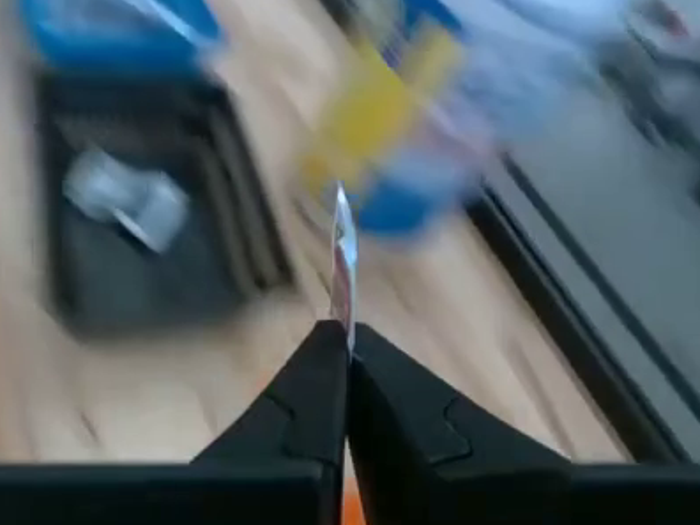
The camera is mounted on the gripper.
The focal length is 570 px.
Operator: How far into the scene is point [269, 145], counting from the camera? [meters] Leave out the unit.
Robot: 0.401
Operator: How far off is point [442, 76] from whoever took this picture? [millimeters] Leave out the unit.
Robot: 270
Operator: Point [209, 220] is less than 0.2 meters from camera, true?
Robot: No.
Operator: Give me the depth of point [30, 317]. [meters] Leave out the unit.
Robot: 0.262
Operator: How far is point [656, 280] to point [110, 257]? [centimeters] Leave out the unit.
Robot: 207.1
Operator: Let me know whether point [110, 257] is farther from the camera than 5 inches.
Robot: Yes.
